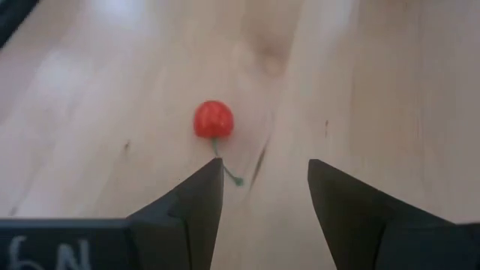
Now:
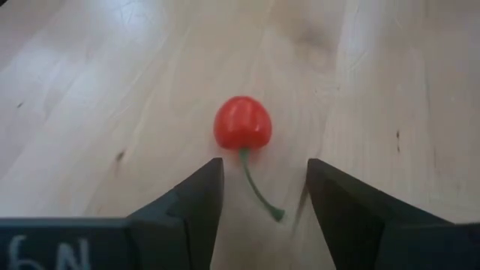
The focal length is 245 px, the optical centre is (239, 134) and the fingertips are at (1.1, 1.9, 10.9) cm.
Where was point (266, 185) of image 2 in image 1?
[230, 161]
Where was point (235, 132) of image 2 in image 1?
[207, 127]
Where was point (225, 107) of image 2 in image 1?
[200, 109]
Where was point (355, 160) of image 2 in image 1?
[294, 142]
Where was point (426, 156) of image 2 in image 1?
[344, 138]
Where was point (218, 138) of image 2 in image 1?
[196, 131]
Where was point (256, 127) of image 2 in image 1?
[221, 123]
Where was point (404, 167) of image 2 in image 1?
[328, 146]
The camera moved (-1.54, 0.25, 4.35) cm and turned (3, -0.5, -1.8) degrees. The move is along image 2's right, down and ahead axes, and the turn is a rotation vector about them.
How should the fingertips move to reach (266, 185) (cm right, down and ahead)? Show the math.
Same point in image 1: (230, 161)
Lens distortion: small
Corrected for the turn = (230, 161) rotated by (-3, 0.5, 1.8) degrees = (231, 174)
Shift in x = 231 - 266 = -35 px
Pixels from centre = 231 - 239 = -8 px
Depth = (focal length * move right - pixels from centre * move ahead) / shift = (245 * (-1.54) - (-8) * 4.35) / (-35) = (-377.3 - (-34.8)) / (-35) = -342.5 / (-35) = 9.8 cm
Right of the camera = (x - centre x) * depth / focal length = (266 - 239) * 9.8 / 245 = 1.1 cm
Down from the camera = (y - centre y) * depth / focal length = (185 - 134) * 9.8 / 245 = 2.0 cm
From the fingertips = (right, down, depth) - fingertips = (1.1, 2.0, 9.8) - (1.1, 1.9, 10.9) = (0.0, 0.1, -1.1) cm
Between the fingers? yes
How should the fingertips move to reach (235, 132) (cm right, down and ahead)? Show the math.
Same point in image 1: (207, 127)
Lens distortion: small
Corrected for the turn = (207, 127) rotated by (-3, 0.5, 1.8) degrees = (209, 139)
Shift in x = 209 - 235 = -26 px
Pixels from centre = 209 - 239 = -30 px
Depth = (focal length * move right - pixels from centre * move ahead) / shift = (245 * (-1.54) - (-30) * 4.35) / (-26) = (-377.3 - (-130.5)) / (-26) = -246.8 / (-26) = 9.5 cm
Right of the camera = (x - centre x) * depth / focal length = (235 - 239) * 9.5 / 245 = -0.2 cm
Down from the camera = (y - centre y) * depth / focal length = (132 - 134) * 9.5 / 245 = -0.1 cm
From the fingertips = (right, down, depth) - fingertips = (-0.2, -0.1, 9.5) - (1.1, 1.9, 10.9) = (-1.3, -2.0, -1.4) cm
Between the fingers? no
